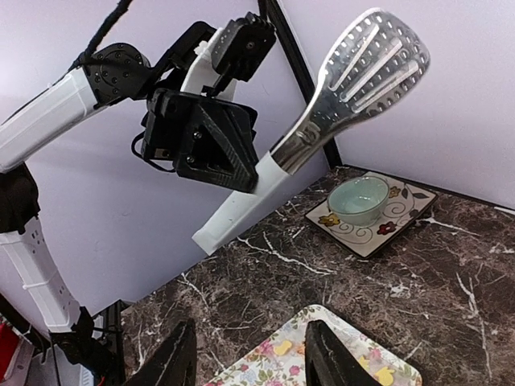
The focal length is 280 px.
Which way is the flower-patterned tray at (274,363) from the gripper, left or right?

Right

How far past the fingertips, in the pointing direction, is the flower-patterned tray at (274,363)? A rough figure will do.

14 cm

